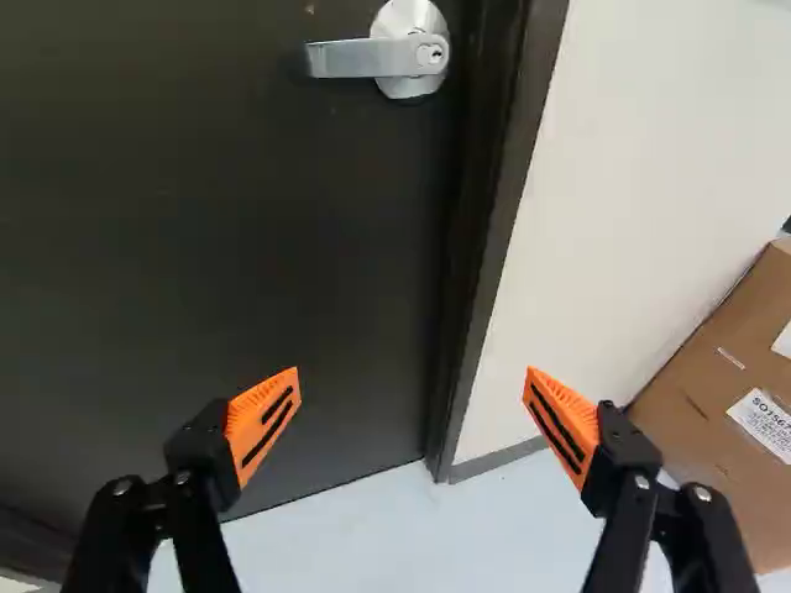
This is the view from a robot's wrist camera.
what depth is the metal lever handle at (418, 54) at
0.245 meters
